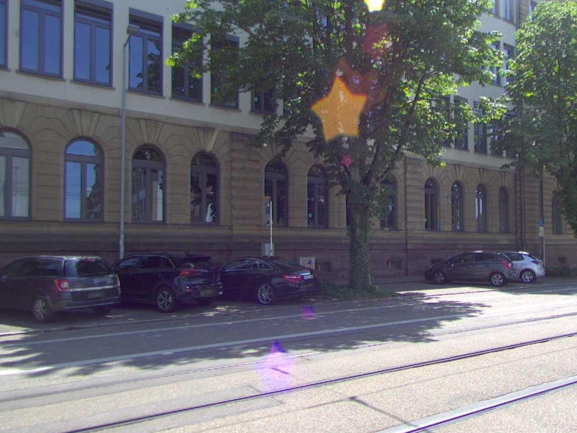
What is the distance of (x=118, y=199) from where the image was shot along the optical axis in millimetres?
17318

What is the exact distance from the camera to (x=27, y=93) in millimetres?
16556

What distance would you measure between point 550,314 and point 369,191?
7663 mm

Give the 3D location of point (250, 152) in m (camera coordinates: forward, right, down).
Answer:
(20.33, -1.59, -2.64)

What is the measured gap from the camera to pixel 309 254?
21.1m

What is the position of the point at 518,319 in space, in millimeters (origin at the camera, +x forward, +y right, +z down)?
(8840, 4546, 1962)

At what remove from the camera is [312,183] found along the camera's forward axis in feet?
73.8

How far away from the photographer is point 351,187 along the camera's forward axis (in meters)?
15.8

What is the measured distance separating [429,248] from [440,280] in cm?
660

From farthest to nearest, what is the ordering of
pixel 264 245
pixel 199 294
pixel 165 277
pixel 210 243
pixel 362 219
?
pixel 210 243 > pixel 264 245 > pixel 362 219 > pixel 199 294 > pixel 165 277

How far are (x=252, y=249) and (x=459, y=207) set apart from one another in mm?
14308

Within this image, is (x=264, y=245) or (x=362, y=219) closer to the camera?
(x=362, y=219)

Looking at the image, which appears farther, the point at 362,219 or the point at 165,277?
the point at 362,219

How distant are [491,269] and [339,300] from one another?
9564 millimetres

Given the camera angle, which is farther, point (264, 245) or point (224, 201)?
point (224, 201)

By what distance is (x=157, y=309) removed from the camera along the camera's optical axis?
11.8 metres

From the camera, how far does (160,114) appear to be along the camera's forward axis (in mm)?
18681

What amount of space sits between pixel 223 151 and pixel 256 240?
3850 mm

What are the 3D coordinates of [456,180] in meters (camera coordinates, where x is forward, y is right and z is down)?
(27.87, 10.30, -2.11)

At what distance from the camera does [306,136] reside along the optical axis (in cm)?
1868

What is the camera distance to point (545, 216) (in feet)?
103

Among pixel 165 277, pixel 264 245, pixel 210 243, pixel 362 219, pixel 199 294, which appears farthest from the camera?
pixel 210 243

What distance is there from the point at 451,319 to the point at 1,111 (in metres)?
15.3
